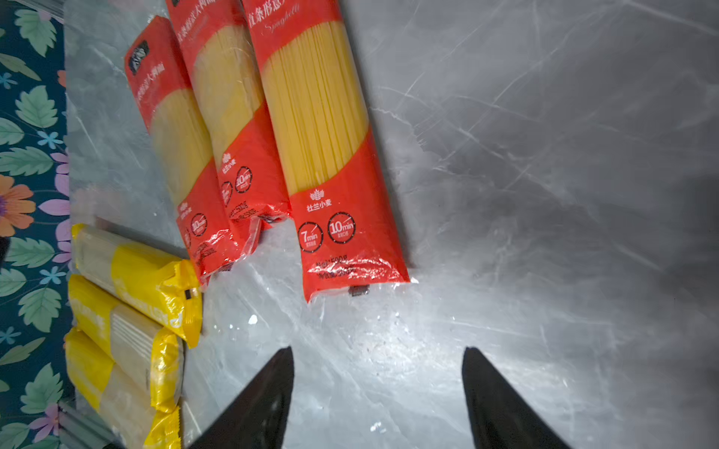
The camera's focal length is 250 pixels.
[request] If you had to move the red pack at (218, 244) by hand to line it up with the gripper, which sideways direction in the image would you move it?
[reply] right
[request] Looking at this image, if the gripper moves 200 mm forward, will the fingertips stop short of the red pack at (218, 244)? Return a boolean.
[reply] false
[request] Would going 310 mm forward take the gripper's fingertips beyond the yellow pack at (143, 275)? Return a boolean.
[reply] true
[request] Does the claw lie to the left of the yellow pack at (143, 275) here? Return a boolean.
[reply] false
